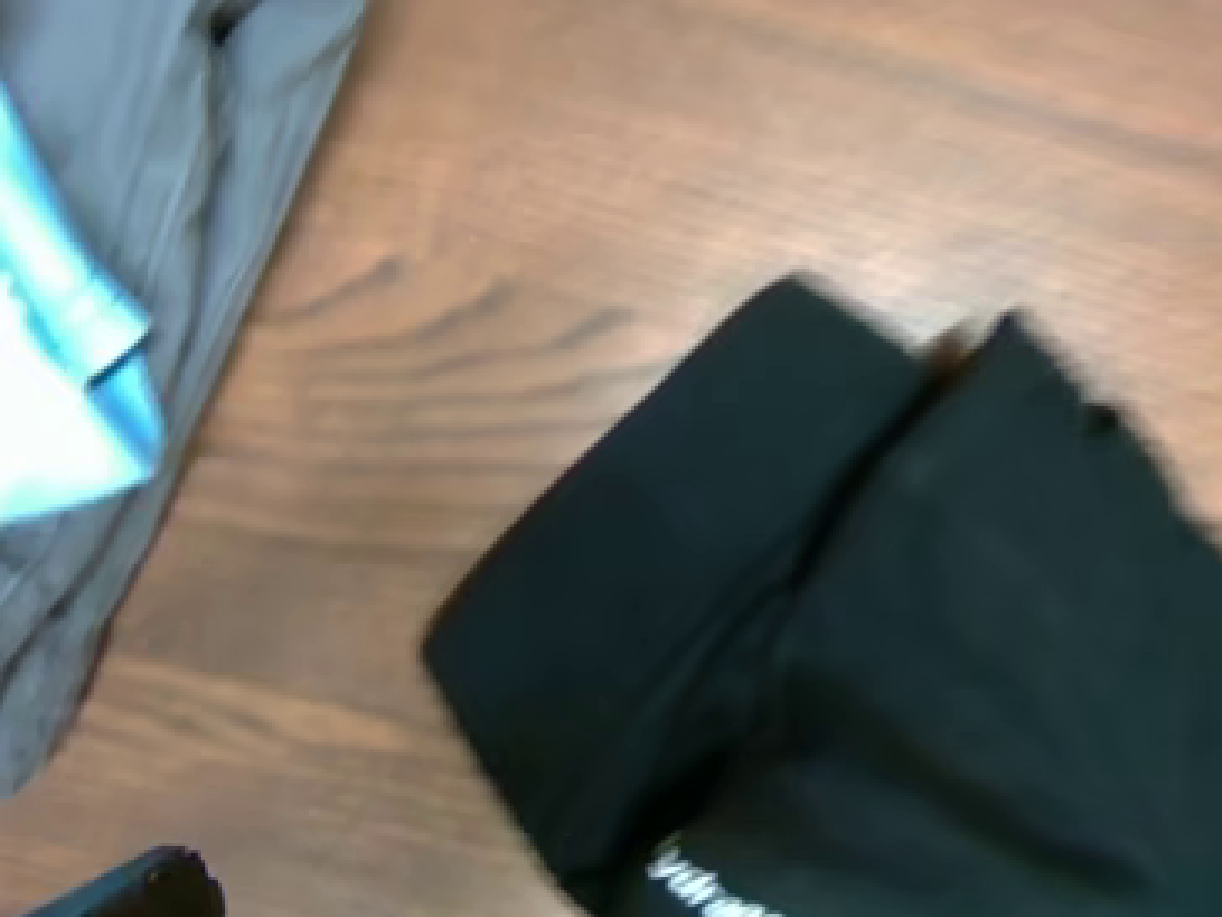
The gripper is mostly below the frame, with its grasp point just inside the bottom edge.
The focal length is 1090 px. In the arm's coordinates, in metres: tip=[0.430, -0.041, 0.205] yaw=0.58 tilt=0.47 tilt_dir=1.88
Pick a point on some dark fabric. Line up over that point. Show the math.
Dark fabric: at (884, 696)
Going straight down, the gripper lands at: (636, 643)
Offset right in the image ~ 0.067 m
Offset up in the image ~ -0.014 m
Image right, in the arm's axes = (cos(yaw), sin(yaw)) = (cos(0.58), sin(0.58)) = (0.836, 0.548)
Image up, in the arm's axes = (-sin(yaw), cos(yaw)) = (-0.548, 0.836)
Move = offset right * image right + offset up * image up = 0.067 * (0.836, 0.548) + (-0.014) * (-0.548, 0.836) = (0.064, 0.025) m
Goal = tip + move = (0.430, -0.041) + (0.064, 0.025) = (0.494, -0.016) m
Length of the move = sqrt(0.064**2 + 0.025**2) = 0.069 m
Already lined up (within 0.02 m)? 0.069 >= 0.02, so no
